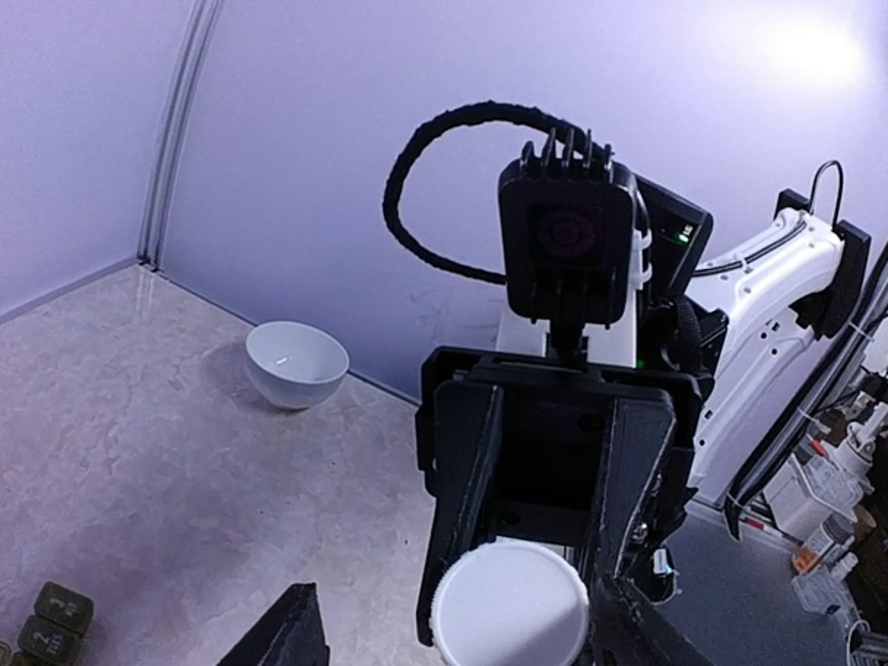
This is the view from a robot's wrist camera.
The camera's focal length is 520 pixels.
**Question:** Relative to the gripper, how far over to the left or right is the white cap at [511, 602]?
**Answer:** I'd say 0.4 in right.

